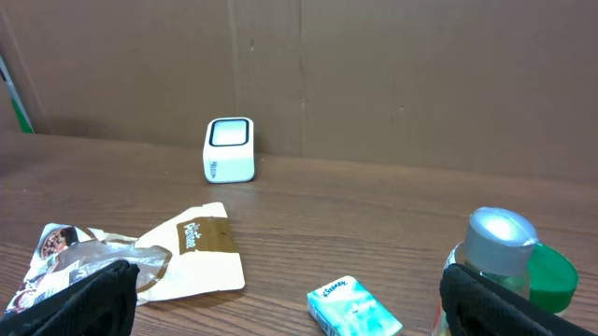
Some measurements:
depth at the spot at [198, 272] (cm): 30.7
depth at the spot at [505, 113] (cm): 51.4
depth at the spot at [263, 196] (cm): 50.7
depth at the spot at [164, 264] (cm): 31.0
depth at the spot at [563, 226] (cm): 41.3
